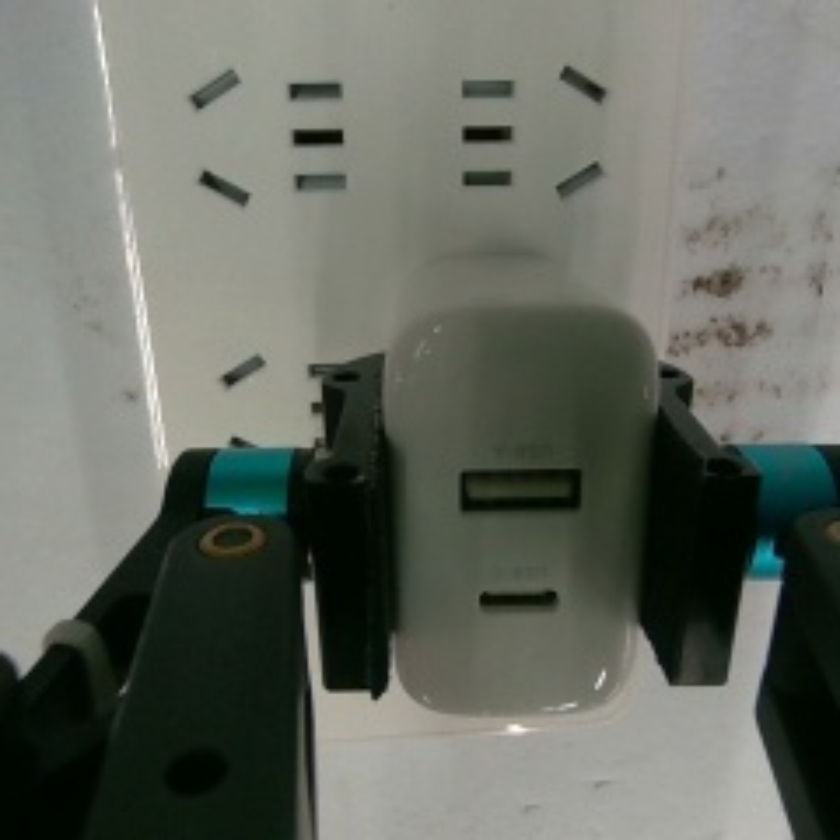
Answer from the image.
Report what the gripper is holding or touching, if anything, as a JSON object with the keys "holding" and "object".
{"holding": true, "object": "white USB charger"}
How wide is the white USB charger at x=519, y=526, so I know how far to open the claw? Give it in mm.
about 30 millimeters
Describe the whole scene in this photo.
A black gripper with teal parts holds a white charger with two ports between its jaws. Behind it is a white power strip with several sets of outlet slots, resting on a pale surface. The surface has brownish, speckled marks on the right.
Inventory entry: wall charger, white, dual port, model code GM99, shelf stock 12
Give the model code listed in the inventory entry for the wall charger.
GM99
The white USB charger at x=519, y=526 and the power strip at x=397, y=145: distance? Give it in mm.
about 60 millimeters
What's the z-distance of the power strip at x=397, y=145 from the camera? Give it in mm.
about 113 millimeters
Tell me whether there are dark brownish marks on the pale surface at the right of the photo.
Yes, there are.
